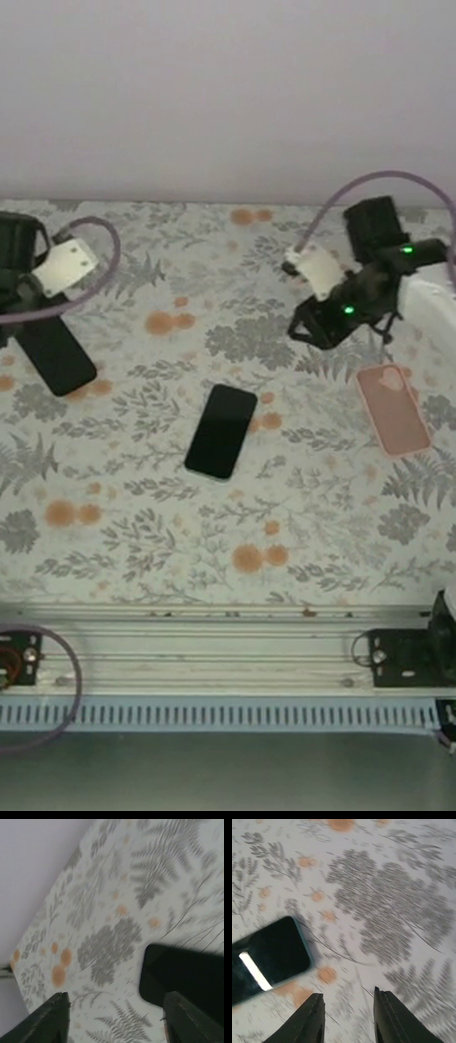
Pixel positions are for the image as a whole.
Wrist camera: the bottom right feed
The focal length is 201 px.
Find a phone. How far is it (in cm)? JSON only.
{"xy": [252, 963], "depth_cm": 23.3}
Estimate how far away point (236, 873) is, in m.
0.26
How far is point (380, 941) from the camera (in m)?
0.22
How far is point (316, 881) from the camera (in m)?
0.24
